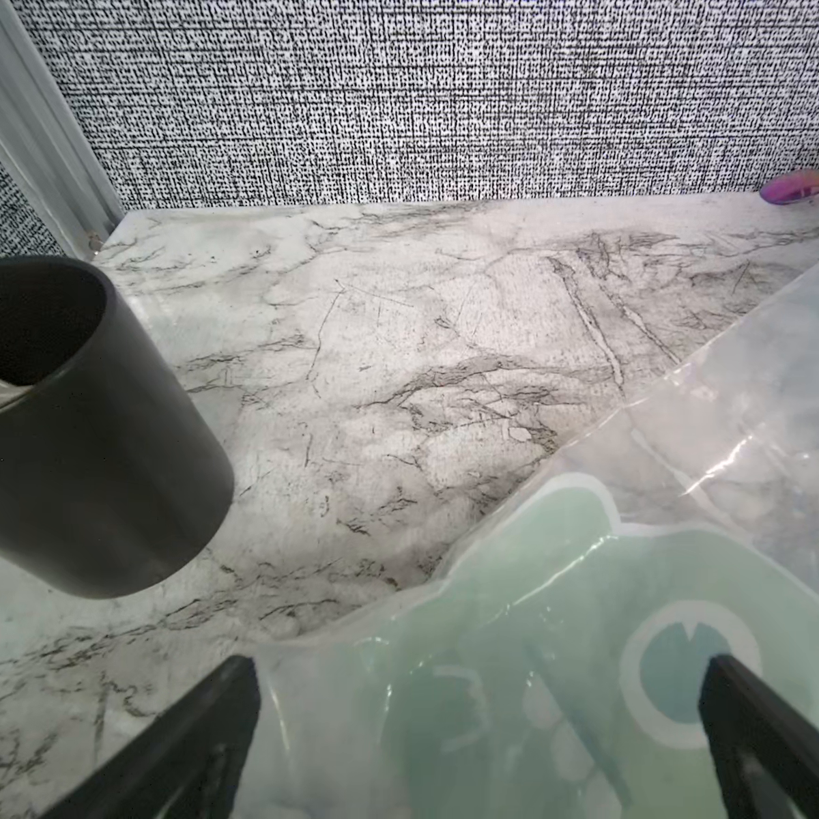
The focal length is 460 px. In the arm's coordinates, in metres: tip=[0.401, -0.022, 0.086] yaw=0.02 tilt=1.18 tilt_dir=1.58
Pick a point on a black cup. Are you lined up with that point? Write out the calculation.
Black cup: at (84, 479)
Going straight down, the gripper lands at: (467, 740)
Error right in the image ≈ -0.121 m
Error up in the image ≈ 0.056 m
Image right, in the arm's axes = (cos(yaw), sin(yaw)) = (cos(0.02), sin(0.02)) = (1.000, 0.020)
Image up, in the arm's axes = (-sin(yaw), cos(yaw)) = (-0.020, 1.000)
Move = error right × image right + error up × image up = -0.121 × (1.000, 0.020) + 0.056 × (-0.020, 1.000) = (-0.122, 0.054) m
New position = tip + move = (0.401, -0.022) + (-0.122, 0.054) = (0.279, 0.032) m
Length of the move = √((-0.122)² + 0.054²) = 0.133 m
Lined up (within 0.02 m)? 0.133 ≥ 0.02, so no
